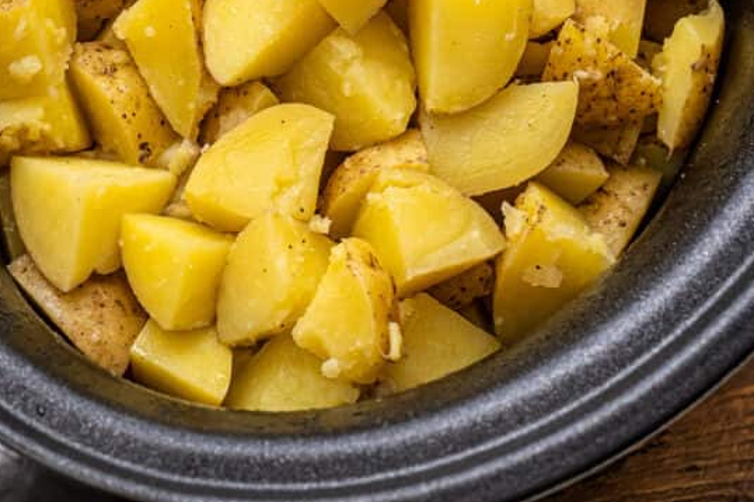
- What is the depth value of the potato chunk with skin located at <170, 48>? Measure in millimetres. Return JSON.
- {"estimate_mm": 581}
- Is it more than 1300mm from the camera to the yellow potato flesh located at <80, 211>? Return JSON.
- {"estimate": false}
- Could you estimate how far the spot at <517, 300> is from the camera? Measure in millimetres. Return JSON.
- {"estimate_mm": 563}
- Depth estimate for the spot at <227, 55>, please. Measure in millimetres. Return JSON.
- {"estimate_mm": 573}
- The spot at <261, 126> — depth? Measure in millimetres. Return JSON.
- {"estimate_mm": 569}
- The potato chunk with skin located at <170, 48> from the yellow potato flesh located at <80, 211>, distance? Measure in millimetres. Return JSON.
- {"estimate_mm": 51}
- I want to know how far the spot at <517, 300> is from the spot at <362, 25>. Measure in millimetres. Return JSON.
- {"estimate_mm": 80}
